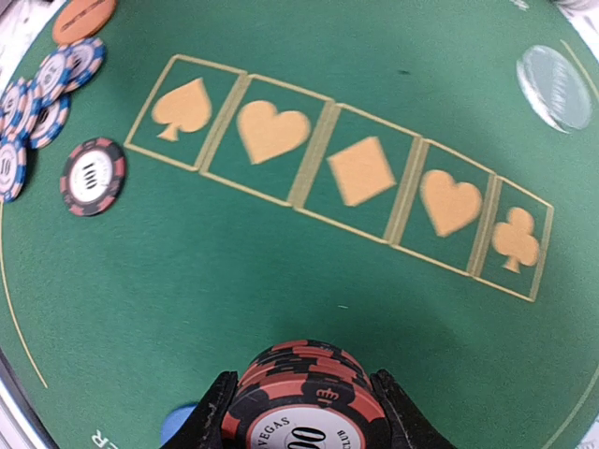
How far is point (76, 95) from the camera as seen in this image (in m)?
0.140

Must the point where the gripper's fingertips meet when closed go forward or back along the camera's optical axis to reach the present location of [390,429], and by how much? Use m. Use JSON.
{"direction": "back", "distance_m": 0.035}

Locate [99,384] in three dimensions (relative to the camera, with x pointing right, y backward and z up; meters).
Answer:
(-0.100, -0.123, -0.081)

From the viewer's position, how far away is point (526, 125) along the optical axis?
146 millimetres

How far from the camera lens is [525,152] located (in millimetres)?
144

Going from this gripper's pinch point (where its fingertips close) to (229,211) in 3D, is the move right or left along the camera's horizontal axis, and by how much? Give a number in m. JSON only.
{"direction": "left", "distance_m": 0.032}

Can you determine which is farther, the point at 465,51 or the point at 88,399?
the point at 465,51

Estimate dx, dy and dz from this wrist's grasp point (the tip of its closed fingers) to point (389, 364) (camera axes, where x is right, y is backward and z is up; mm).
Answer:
(38, -36, -11)

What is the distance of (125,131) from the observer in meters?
0.138

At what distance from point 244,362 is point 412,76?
160 mm

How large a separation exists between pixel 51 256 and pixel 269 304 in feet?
0.384

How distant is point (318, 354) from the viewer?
7.2cm

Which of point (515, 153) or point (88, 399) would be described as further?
point (515, 153)

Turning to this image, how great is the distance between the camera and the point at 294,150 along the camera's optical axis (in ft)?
0.457

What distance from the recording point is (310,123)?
141 millimetres

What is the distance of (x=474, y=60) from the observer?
150 millimetres

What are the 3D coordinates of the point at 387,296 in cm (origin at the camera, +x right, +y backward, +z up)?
(3.8, -13.3, -3.2)

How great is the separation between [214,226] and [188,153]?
3.6 cm

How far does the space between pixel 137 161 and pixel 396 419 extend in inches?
5.72

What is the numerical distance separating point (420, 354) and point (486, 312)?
39 millimetres

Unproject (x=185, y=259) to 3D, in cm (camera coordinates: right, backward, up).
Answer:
(-5.0, -13.2, -1.6)

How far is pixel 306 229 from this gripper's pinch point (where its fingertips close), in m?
0.065

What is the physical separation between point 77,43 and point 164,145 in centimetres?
10.4

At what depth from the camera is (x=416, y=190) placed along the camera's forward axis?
0.456 feet
